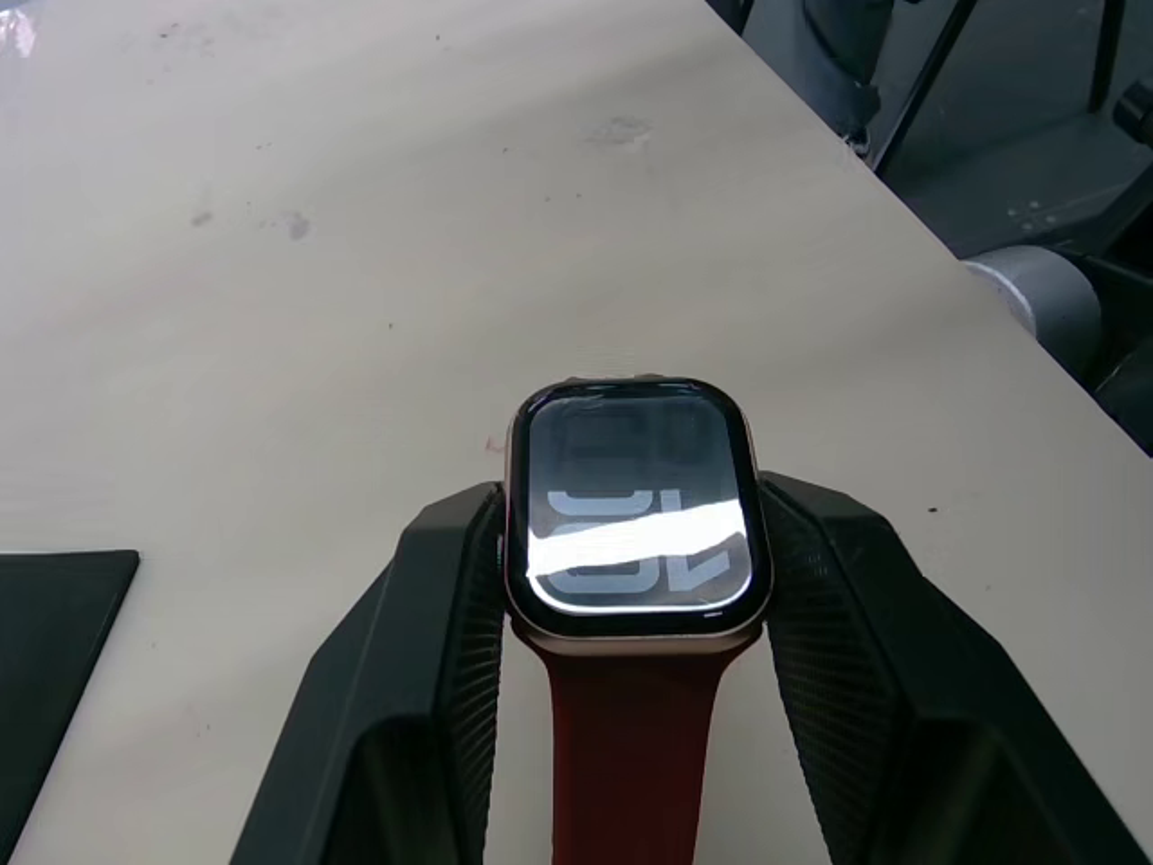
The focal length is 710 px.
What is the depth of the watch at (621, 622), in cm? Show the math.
Real span: about 2.9 cm
Opposite edges: (514, 628), (762, 615)
Span in pixels = sqrt((762 - 514)^2 + (628 - 615)^2) = 248 px
Depth = focal length * real span / span in pixels = 710 * 2.9 / 248 = 8.3 cm
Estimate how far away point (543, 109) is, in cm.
31.8
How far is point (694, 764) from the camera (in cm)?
8.8
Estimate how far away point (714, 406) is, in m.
0.101
